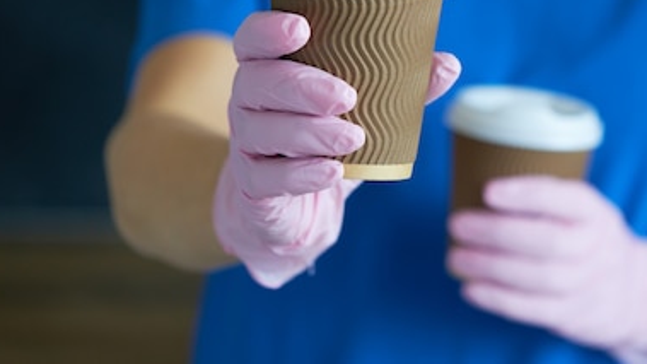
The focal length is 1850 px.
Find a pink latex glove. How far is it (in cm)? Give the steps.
Pixel: (289, 151)
Endpoints: (265, 284), (303, 17)
Apparent size = sqrt((303 - 265)^2 + (284 - 17)^2) = 270 px
Real size: about 13.3 cm
Depth = focal length * real size / apparent size = 1850 * 13.3 / 270 = 91.1 cm
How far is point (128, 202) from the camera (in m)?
1.291
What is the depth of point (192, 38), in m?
1.344
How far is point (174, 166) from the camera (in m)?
1.230
